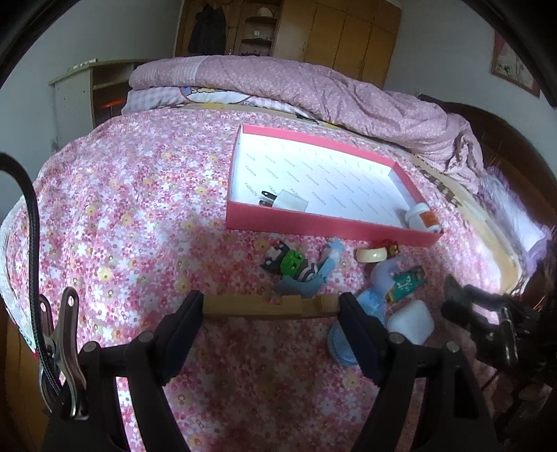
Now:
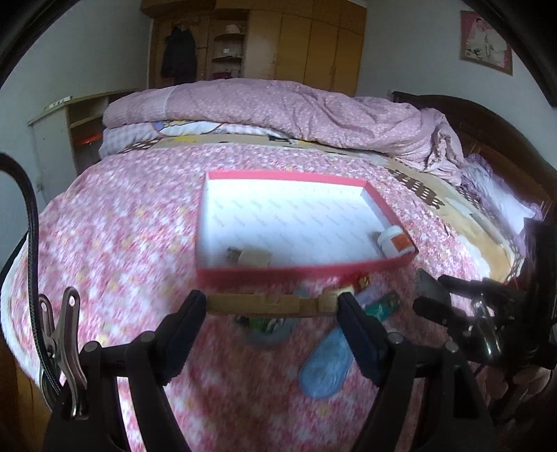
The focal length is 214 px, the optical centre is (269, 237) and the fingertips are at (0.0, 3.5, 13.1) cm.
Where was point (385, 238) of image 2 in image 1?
[413, 213]
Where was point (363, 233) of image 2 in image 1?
[391, 209]
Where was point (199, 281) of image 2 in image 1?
[228, 218]
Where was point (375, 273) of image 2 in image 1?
[402, 245]
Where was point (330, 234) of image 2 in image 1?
[360, 202]
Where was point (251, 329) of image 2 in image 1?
[281, 276]
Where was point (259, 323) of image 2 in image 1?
[292, 269]
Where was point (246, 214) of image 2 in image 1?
[279, 169]
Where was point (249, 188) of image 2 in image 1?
[282, 148]
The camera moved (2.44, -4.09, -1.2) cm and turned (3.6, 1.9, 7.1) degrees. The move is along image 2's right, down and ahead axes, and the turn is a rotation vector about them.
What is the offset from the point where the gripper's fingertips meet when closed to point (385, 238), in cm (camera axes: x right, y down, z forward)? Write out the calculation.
In image 1: (413, 213)
Lens distortion: too large to triangulate
Depth ≈ 25.7 cm
Right of the camera ≈ 15.6 cm
Down from the camera ≈ 0.1 cm
Offset = (right, down, depth) - fingertips = (15.6, 0.1, 25.7) - (0.0, 3.5, 13.1) = (15.6, -3.4, 12.6) cm
Would closing now pinch that exact spot? no
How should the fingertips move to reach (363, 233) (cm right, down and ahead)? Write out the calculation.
In image 1: (391, 209)
Lens distortion: too large to triangulate
Depth ≈ 29.5 cm
Right of the camera ≈ 14.0 cm
Down from the camera ≈ -0.6 cm
Offset = (right, down, depth) - fingertips = (14.0, -0.6, 29.5) - (0.0, 3.5, 13.1) = (14.0, -4.1, 16.4) cm
Would closing now pinch that exact spot? no
